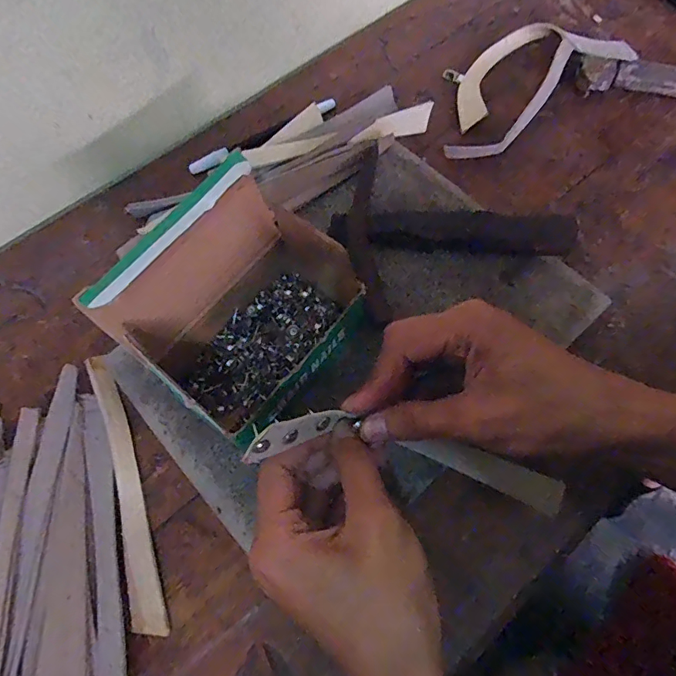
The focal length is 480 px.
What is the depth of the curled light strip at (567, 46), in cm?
44.1
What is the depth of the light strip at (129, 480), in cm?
30.8
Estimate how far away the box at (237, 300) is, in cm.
28.4
